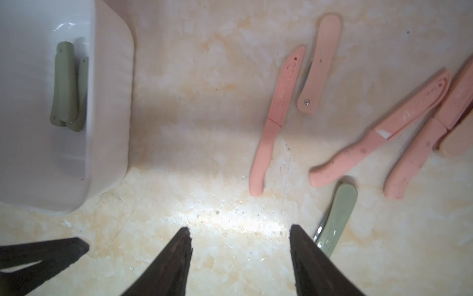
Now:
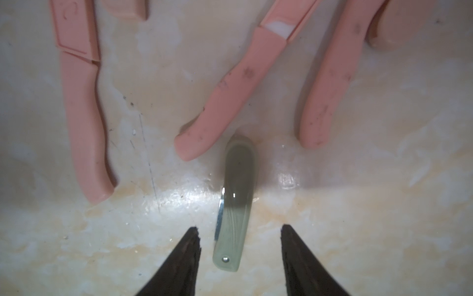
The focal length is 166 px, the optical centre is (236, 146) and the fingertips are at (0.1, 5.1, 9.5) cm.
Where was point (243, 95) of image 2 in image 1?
[357, 161]
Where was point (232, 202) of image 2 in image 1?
[332, 220]
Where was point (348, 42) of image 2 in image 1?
[422, 148]
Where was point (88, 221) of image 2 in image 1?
[235, 206]
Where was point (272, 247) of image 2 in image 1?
[349, 260]
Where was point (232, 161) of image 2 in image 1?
[341, 194]
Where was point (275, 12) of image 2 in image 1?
[383, 126]
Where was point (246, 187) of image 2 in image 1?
[344, 213]
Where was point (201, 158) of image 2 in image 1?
[320, 187]
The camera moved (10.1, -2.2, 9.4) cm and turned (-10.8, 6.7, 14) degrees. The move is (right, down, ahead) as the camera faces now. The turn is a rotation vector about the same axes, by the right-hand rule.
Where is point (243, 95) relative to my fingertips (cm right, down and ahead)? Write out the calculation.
Same point in image 1: (357, 161)
Lens distortion: small
Corrected for the turn = (357, 161) rotated by (10.8, -6.7, -14) degrees = (328, 104)
Shift in x = 328 - 243 = 85 px
Pixels from centre = 328 - 236 = 92 px
Depth = (focal length · move right - pixels from centre · move ahead) / shift = (166 · 10.1 - 92 · 9.4) / 85 = (1676.6 - 864.8) / 85 = 811.8 / 85 = 9.6 cm
Right of the camera ≈ 0.4 cm
Down from the camera ≈ -2.7 cm
Offset = (right, down, depth) - fingertips = (0.4, -2.7, 9.6) - (0.1, 5.1, 9.5) = (0.3, -7.8, 0.1) cm
Would the fingertips close on that exact spot? no
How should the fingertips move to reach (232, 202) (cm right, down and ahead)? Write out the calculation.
Same point in image 1: (332, 220)
Lens distortion: small
Corrected for the turn = (332, 220) rotated by (10.8, -6.7, -14) degrees = (313, 162)
Shift in x = 313 - 232 = 81 px
Pixels from centre = 313 - 236 = 77 px
Depth = (focal length · move right - pixels from centre · move ahead) / shift = (166 · 10.1 - 77 · 9.4) / 81 = (1676.6 - 723.8) / 81 = 952.8 / 81 = 11.8 cm
Right of the camera ≈ -0.3 cm
Down from the camera ≈ 3.7 cm
Offset = (right, down, depth) - fingertips = (-0.3, 3.7, 11.8) - (0.1, 5.1, 9.5) = (-0.4, -1.4, 2.3) cm
Would the fingertips close on that exact spot? no
